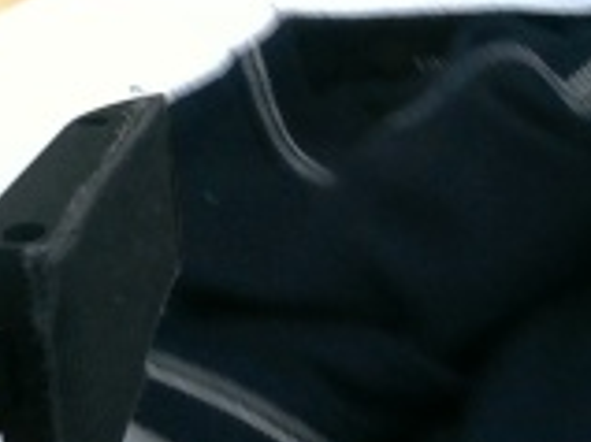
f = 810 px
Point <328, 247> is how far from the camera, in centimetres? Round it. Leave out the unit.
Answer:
22
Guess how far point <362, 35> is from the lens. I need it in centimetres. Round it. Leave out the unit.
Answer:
31
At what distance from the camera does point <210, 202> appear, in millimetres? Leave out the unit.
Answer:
289
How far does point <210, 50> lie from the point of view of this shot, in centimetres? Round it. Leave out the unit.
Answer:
34
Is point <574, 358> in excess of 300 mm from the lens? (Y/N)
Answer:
N
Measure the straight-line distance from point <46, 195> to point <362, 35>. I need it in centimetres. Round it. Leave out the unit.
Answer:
24
